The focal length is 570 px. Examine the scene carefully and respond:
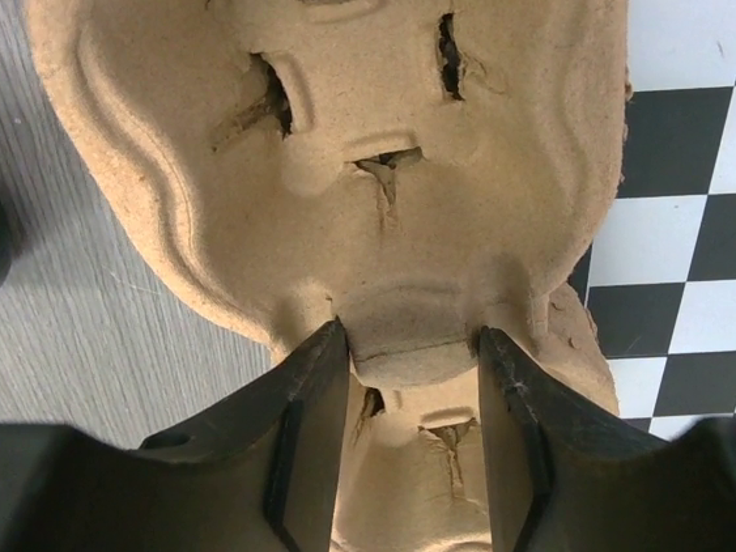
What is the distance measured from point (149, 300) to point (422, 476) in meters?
0.133

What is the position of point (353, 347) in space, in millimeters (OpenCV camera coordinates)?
(-3, 17, 140)

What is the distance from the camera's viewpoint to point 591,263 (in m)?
0.194

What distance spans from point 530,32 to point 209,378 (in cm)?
21.2

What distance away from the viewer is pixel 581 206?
0.120 meters

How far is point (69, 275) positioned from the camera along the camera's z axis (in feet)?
0.783

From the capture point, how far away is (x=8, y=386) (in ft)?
0.912

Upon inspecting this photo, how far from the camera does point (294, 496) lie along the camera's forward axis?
0.084m

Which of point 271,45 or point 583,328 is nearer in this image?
point 271,45

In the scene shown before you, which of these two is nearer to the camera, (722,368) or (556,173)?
(556,173)

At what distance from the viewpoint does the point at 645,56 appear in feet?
0.508

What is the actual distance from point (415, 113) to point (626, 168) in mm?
78

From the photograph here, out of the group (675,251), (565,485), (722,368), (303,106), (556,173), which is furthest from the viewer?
(722,368)

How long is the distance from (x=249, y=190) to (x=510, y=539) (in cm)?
9.3

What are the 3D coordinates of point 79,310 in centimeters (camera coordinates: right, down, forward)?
(-12.1, 1.5, 24.8)

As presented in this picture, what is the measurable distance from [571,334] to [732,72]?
91mm

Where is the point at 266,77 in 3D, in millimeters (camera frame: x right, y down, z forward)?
(-25, -49, 141)

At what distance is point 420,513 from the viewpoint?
0.189m

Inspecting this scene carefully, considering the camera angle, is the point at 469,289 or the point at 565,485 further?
the point at 469,289

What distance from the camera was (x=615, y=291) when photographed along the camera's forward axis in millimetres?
200

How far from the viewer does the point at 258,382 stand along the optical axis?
0.107 metres

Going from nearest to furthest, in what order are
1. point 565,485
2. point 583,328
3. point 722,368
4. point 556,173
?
point 565,485 < point 556,173 < point 583,328 < point 722,368

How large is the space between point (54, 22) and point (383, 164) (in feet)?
0.256
